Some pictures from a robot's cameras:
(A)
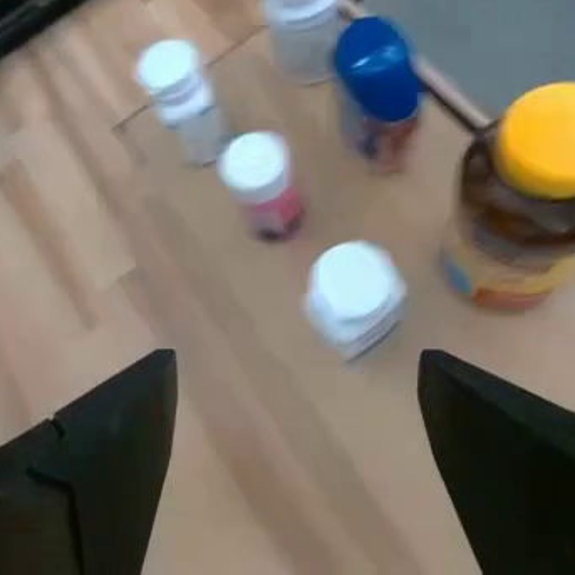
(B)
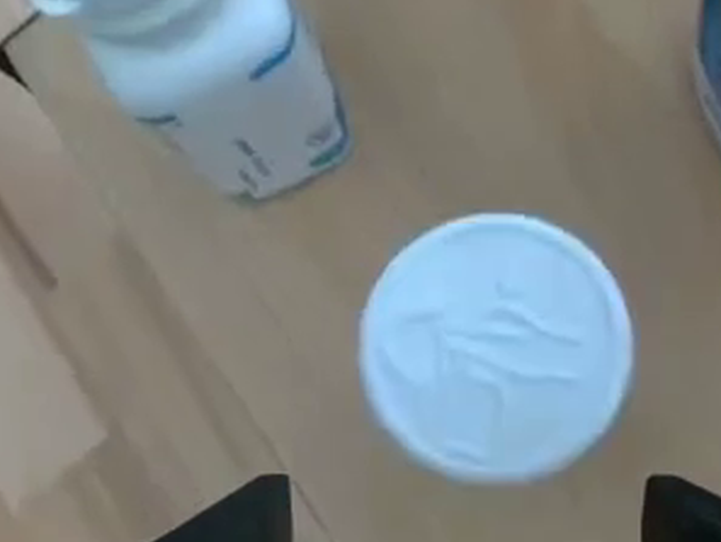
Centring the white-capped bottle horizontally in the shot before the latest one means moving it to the right.
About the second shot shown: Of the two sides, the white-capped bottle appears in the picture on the right.
